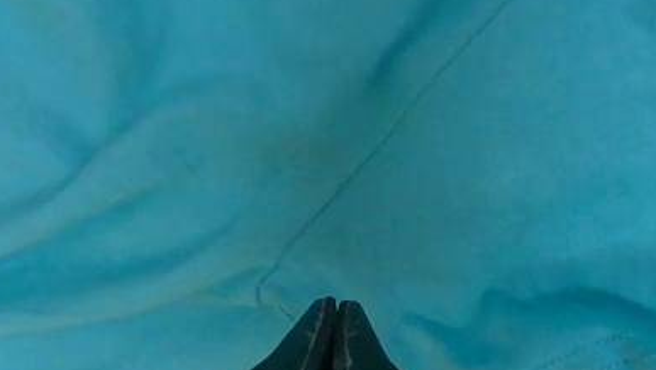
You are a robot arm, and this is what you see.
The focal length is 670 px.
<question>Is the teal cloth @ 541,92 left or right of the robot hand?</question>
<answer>right</answer>
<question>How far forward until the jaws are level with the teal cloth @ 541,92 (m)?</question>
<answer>about 0.052 meters</answer>
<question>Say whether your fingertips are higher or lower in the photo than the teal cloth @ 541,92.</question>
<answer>lower</answer>
